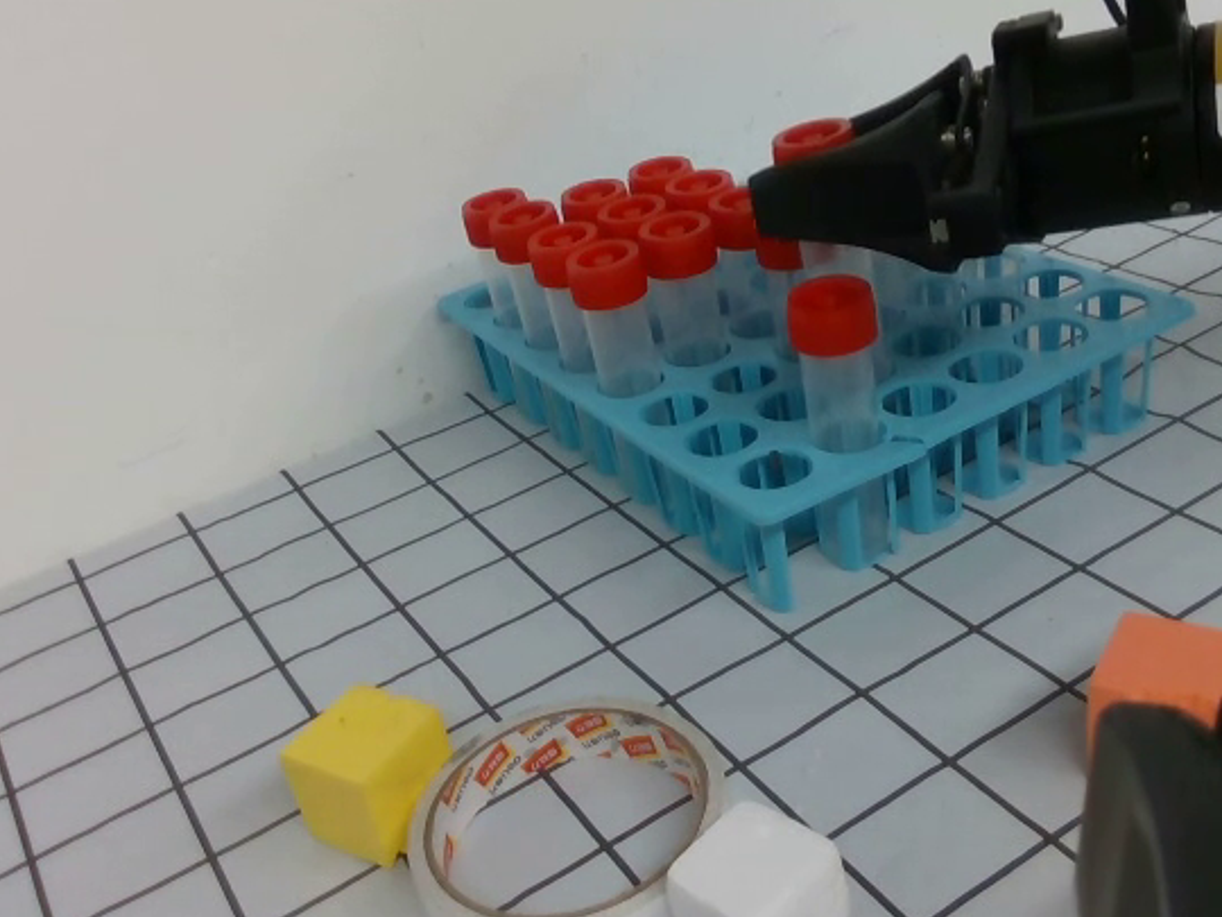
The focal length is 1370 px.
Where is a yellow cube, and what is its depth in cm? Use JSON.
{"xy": [360, 766], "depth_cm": 39.7}
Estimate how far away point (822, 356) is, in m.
0.452
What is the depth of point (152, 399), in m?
0.598
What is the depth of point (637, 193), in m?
0.585
